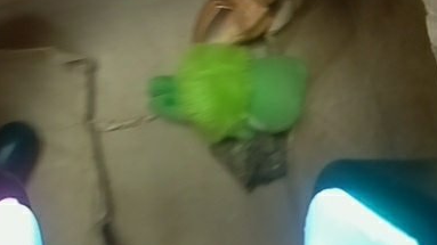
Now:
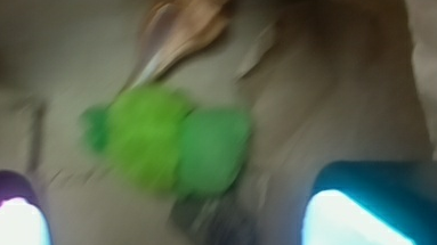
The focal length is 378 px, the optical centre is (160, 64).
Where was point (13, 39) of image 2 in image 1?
[63, 6]
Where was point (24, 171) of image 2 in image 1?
[82, 122]
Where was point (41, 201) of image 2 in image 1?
[98, 146]
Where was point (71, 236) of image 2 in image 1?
[126, 175]
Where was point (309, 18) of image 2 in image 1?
out of view
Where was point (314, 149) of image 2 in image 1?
[333, 93]
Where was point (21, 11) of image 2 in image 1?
out of view
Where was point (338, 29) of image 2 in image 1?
out of view
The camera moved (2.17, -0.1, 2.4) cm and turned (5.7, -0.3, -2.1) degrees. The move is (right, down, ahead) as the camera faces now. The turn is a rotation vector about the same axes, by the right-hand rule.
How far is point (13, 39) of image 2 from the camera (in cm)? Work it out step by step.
In image 1: (63, 6)
Lens distortion: small
Without the rotation = (63, 6) rotated by (-5.7, 0.3, 2.1) degrees = (68, 41)
Shift in x = 68 - 13 = 55 px
Pixels from centre = 68 - 160 = -92 px
Depth = (focal length * move right - pixels from centre * move ahead) / shift = (378 * 2.17 - (-92) * 2.4) / 55 = (820.26 - (-220.8)) / 55 = 1041.06 / 55 = 18.9 cm
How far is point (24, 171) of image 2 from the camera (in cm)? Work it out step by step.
In image 1: (82, 122)
Lens distortion: small
Without the rotation = (82, 122) rotated by (-5.7, 0.3, 2.1) degrees = (80, 158)
Shift in x = 80 - 24 = 56 px
Pixels from centre = 80 - 160 = -80 px
Depth = (focal length * move right - pixels from centre * move ahead) / shift = (378 * 2.17 - (-80) * 2.4) / 56 = (820.26 - (-192)) / 56 = 1012.26 / 56 = 18.1 cm
